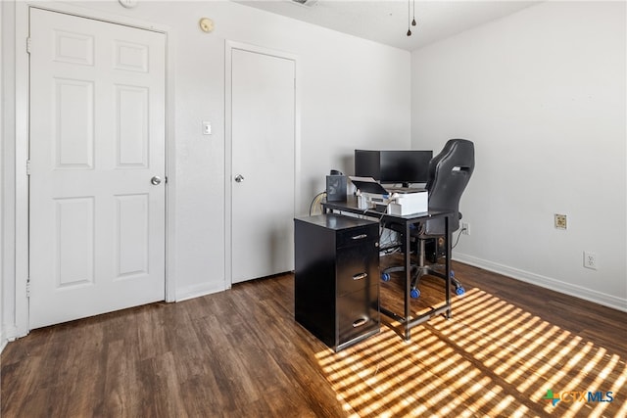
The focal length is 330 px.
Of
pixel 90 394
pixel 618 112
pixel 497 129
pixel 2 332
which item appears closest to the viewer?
pixel 90 394

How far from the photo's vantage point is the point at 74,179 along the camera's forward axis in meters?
2.20

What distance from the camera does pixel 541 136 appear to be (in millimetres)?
2822

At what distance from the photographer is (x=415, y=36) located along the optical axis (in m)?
3.50

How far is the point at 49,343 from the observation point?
77.1 inches

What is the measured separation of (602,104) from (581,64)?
358mm

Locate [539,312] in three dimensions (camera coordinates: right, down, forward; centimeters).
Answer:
(159, 73, 235)

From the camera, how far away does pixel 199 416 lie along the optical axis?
139 centimetres

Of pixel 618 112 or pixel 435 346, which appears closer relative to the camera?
pixel 435 346

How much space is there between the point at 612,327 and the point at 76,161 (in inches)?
143

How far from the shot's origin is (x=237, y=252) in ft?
9.51

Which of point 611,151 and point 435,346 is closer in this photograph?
point 435,346

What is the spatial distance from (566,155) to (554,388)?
1.91m

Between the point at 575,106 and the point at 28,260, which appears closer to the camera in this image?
the point at 28,260

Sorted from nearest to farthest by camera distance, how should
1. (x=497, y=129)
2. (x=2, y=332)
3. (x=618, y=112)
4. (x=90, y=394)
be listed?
1. (x=90, y=394)
2. (x=2, y=332)
3. (x=618, y=112)
4. (x=497, y=129)

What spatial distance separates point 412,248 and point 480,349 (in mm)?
1793

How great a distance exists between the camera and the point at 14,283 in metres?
2.04

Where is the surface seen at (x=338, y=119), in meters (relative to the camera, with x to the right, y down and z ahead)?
(0.26, -0.92, 3.44)

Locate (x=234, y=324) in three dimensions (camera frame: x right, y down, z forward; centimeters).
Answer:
(-52, 76, 220)

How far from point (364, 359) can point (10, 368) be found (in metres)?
1.82

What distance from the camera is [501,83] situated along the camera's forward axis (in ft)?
10.1

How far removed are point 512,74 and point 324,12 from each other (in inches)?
69.5

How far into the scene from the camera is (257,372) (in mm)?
1681
